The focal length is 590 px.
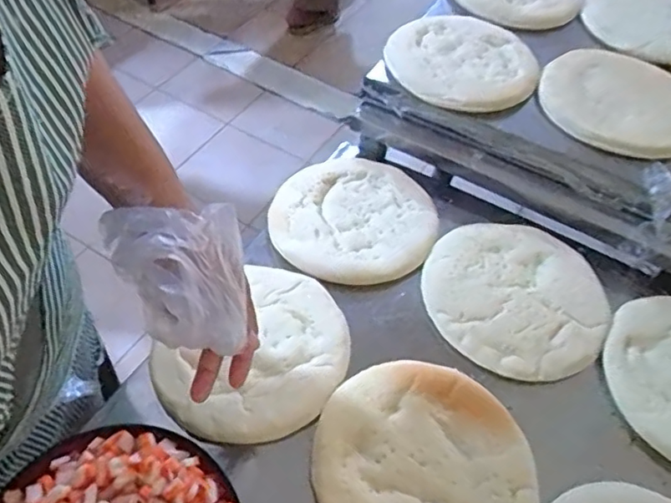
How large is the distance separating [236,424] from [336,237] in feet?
0.813

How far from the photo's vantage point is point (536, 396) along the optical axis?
61.3 cm

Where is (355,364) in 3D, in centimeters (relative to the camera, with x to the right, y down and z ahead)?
(2.0, 11.4, 60.0)

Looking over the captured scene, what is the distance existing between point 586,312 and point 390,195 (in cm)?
25.5

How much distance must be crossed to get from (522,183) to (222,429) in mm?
468

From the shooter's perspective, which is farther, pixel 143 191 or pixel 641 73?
pixel 641 73

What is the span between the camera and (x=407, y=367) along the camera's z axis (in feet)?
1.976

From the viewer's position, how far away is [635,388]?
62.6 centimetres

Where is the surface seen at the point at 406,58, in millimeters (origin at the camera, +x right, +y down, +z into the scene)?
(90, -246, 767)

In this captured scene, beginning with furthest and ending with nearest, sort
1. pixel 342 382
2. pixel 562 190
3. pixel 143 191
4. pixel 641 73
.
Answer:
pixel 641 73 → pixel 562 190 → pixel 342 382 → pixel 143 191

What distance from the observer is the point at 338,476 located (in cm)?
52.3

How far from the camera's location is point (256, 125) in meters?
1.877

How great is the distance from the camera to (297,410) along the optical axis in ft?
1.803

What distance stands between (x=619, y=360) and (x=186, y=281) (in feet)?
1.564

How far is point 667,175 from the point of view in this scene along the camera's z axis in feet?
2.351

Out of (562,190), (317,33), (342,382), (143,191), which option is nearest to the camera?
(143,191)

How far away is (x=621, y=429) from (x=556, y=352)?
92 millimetres

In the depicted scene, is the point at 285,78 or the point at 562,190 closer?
the point at 562,190

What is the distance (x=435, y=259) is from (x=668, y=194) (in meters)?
0.270

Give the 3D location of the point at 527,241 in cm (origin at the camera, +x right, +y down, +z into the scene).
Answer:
(22.6, -1.1, 71.8)

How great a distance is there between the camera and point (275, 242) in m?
0.699

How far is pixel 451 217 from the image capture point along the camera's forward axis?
2.534ft

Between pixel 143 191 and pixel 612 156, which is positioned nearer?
pixel 143 191
